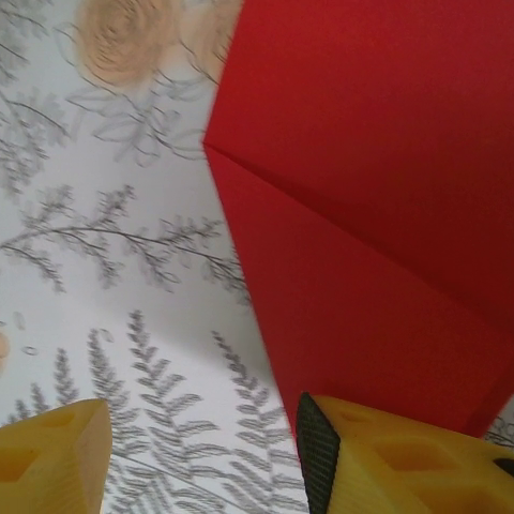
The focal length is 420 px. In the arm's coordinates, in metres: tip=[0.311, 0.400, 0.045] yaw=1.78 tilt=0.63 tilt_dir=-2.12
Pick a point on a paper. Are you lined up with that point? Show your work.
Paper: at (369, 214)
Spot straight below the gripper: (253, 378)
Gap right in the image ≈ 0.032 m
Gap up in the image ≈ 0.044 m
Image right, in the arm's axes = (cos(yaw), sin(yaw)) = (cos(1.78), sin(1.78)) = (-0.208, 0.978)
Image up, in the arm's axes = (-sin(yaw), cos(yaw)) = (-0.978, -0.208)
Move = gap right * image right + gap up * image up = 0.032 * (-0.208, 0.978) + 0.044 * (-0.978, -0.208) = (-0.050, 0.022) m
New position = tip + move = (0.311, 0.400) + (-0.050, 0.022) = (0.261, 0.422) m
Distance to move = sqrt((-0.050)^2 + 0.022^2) = 0.055 m
Lined up (within 0.02 m)? 0.055 >= 0.02, so no
